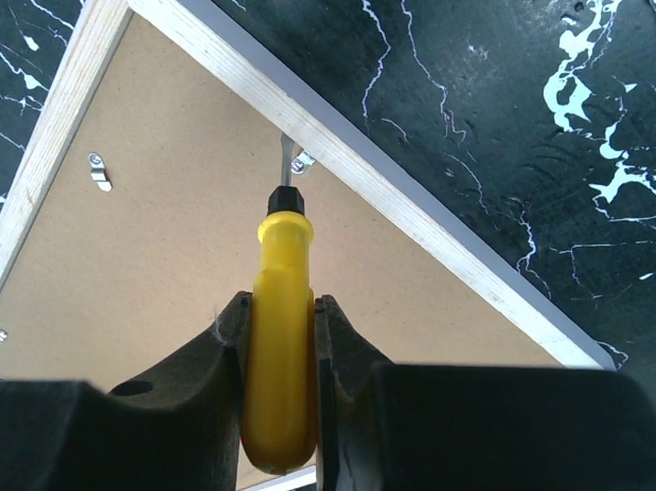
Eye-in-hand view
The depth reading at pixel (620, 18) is 6.8 inches.
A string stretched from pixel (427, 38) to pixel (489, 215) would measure 3.7 inches.
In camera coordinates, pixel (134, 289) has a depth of 11.9 inches.
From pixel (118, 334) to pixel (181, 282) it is 3.7 inches.
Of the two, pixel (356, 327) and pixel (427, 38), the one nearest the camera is pixel (427, 38).
